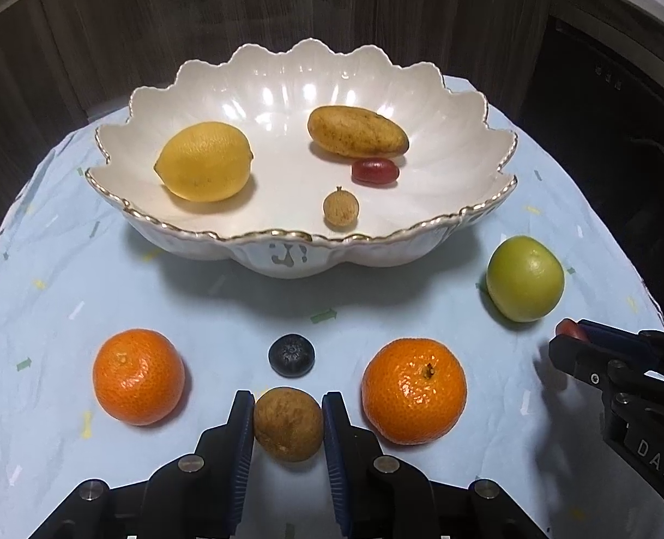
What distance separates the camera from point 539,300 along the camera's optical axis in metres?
0.15

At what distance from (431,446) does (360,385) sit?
0.05 metres

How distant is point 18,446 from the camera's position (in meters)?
0.10

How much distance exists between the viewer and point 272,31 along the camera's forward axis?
1.642ft

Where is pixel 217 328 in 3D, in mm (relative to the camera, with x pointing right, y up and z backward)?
(-60, -30, -167)

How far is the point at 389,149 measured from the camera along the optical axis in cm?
23.5

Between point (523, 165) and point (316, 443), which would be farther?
point (523, 165)

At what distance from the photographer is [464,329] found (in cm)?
17.5

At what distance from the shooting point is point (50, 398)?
12.8cm

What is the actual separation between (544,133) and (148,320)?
860mm

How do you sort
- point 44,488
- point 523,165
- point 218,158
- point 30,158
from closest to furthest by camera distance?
point 44,488, point 218,158, point 523,165, point 30,158

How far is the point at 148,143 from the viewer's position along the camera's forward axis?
0.22m

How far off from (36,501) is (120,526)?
0.13 metres

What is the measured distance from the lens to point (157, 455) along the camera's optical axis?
12.2cm

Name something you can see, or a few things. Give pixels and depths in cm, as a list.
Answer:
- apple (524,278): 15.6 cm
- white scalloped bowl (286,257): 12.9 cm
- yellow-brown oblong fruit (357,132): 22.8 cm
- lemon (204,161): 18.1 cm
- blueberry (291,355): 15.1 cm
- small brown round fruit (288,424): 10.2 cm

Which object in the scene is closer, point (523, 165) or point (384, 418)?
point (384, 418)

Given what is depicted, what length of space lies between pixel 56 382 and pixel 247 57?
31.7 cm

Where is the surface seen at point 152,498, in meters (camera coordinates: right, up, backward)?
(-0.036, -0.047, -0.050)
